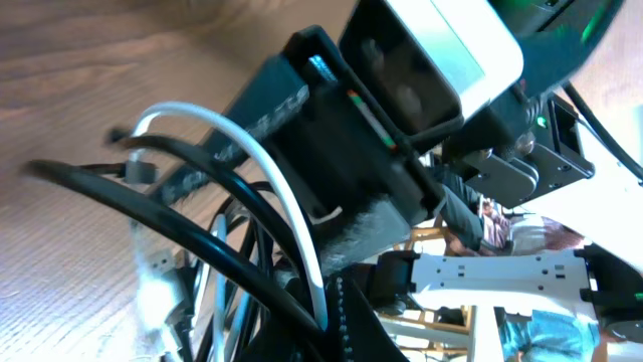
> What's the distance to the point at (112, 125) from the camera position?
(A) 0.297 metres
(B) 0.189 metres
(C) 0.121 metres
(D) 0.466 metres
(A) 0.297 metres
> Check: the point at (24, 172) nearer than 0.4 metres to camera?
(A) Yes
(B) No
(A) Yes
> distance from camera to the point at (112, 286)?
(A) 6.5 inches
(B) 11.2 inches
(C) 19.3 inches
(B) 11.2 inches
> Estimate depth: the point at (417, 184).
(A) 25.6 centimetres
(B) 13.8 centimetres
(B) 13.8 centimetres
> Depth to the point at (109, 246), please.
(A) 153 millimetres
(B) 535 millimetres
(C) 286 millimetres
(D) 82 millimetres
(C) 286 millimetres
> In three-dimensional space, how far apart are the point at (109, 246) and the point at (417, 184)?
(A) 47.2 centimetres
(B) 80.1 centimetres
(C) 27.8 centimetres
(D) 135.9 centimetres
(C) 27.8 centimetres
